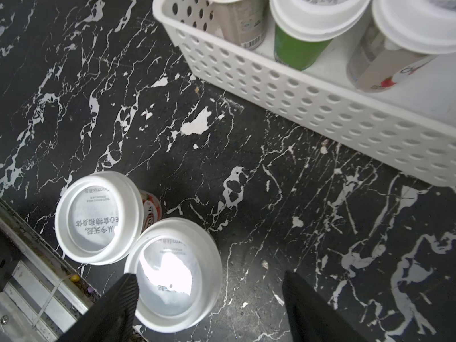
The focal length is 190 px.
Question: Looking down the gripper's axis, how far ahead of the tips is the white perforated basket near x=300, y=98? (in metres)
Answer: 0.098

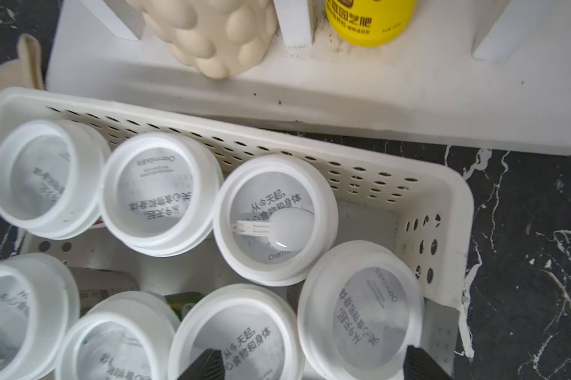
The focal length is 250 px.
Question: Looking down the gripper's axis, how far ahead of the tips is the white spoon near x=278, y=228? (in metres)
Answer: 0.063

